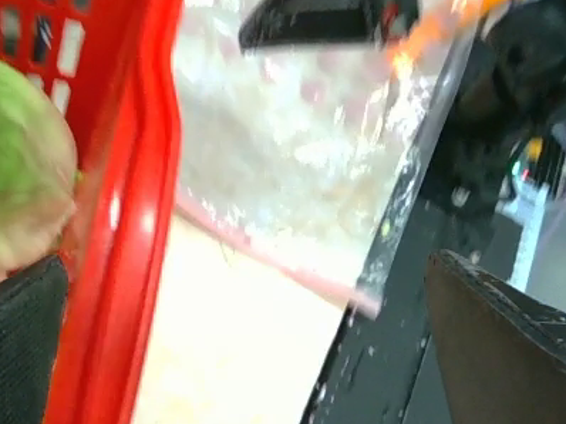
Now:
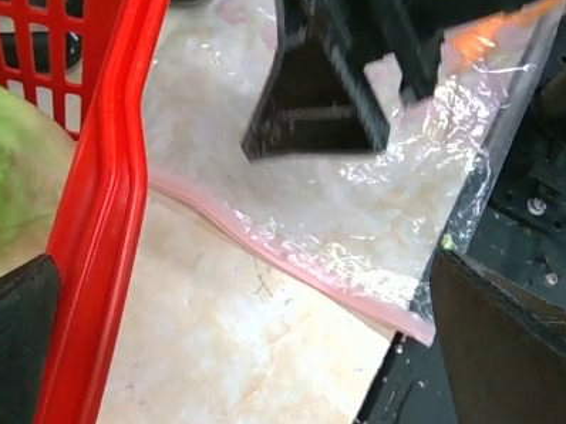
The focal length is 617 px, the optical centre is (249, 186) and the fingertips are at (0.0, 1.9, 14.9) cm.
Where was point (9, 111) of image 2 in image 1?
[18, 91]
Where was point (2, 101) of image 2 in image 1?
[13, 82]
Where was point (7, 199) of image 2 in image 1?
[22, 166]
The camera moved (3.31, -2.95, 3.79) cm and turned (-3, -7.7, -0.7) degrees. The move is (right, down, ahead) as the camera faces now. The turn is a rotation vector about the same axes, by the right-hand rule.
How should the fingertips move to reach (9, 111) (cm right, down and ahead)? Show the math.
Match in image 1: (18, 91)
Lens distortion: small
With the camera's turn undone = (18, 91) rotated by (3, 7.7, 0.7) degrees = (108, 60)
Shift in x = 108 − 9 = 99 px
Pixels from centre = 108 − 249 = -141 px
Depth = (focal length × move right − pixels from centre × move ahead) ÷ shift = (617 × 3.31 − (-141) × 3.79) ÷ 99 = (2042.27 − (-534.39)) ÷ 99 = 2576.66 ÷ 99 = 26.0 cm
Right of the camera = (x − centre x) × depth ÷ focal length = (9 − 249) × 26.0 ÷ 617 = -10.1 cm
Down from the camera = (y − centre y) × depth ÷ focal length = (111 − 186) × 26.0 ÷ 617 = -3.2 cm
Offset = (right, down, depth) − fingertips = (-10.1, -3.2, 26.0) − (0.0, 1.9, 14.9) = (-10.1, -5.1, 11.1) cm
If I closed now, would that point be between the fingertips? no
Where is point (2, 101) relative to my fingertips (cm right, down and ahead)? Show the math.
Match in image 1: (13, 82)
Lens distortion: small
With the camera's turn undone = (13, 82) rotated by (3, 7.7, 0.7) degrees = (103, 51)
Shift in x = 103 − 2 = 101 px
Pixels from centre = 103 − 249 = -146 px
Depth = (focal length × move right − pixels from centre × move ahead) ÷ shift = (617 × 3.31 − (-146) × 3.79) ÷ 101 = (2042.27 − (-553.34)) ÷ 101 = 2595.61 ÷ 101 = 25.7 cm
Right of the camera = (x − centre x) × depth ÷ focal length = (2 − 249) × 25.7 ÷ 617 = -10.3 cm
Down from the camera = (y − centre y) × depth ÷ focal length = (101 − 186) × 25.7 ÷ 617 = -3.5 cm
Offset = (right, down, depth) − fingertips = (-10.3, -3.5, 25.7) − (0.0, 1.9, 14.9) = (-10.3, -5.4, 10.8) cm
If I closed now, would that point be between the fingertips? no
